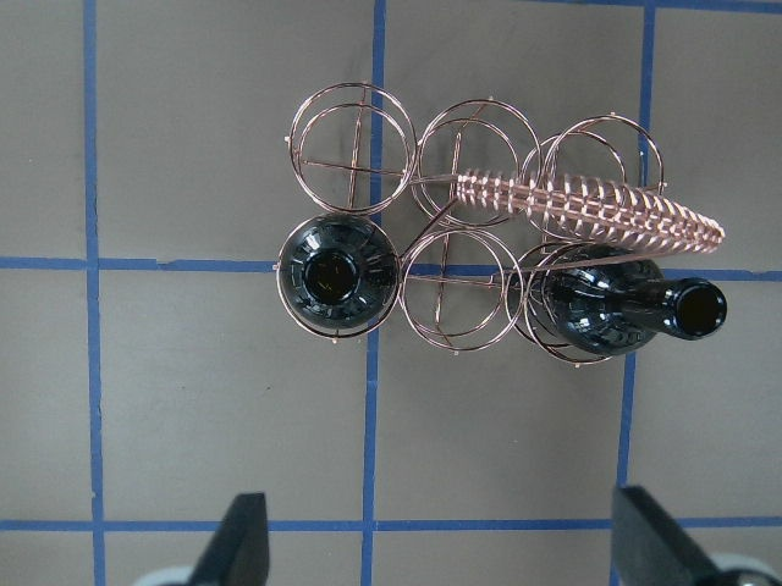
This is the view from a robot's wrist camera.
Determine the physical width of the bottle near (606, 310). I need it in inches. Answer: Roughly 2.1 inches
